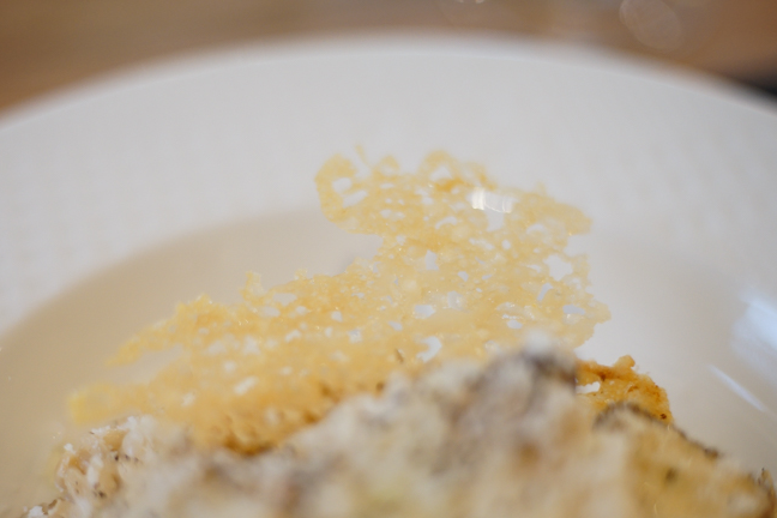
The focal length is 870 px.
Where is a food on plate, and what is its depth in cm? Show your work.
Pixel: (369, 307)
Endpoints: (85, 422), (585, 217)
Span in the image = sqrt((585 - 85)^2 + (422 - 217)^2) = 540 px
True span ≈ 7.5 cm
Depth = focal length * true span / span in the image = 870 * 7.5 / 540 = 12.1 cm
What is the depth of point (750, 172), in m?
0.161
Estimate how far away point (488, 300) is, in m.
0.121
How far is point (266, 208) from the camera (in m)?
0.163
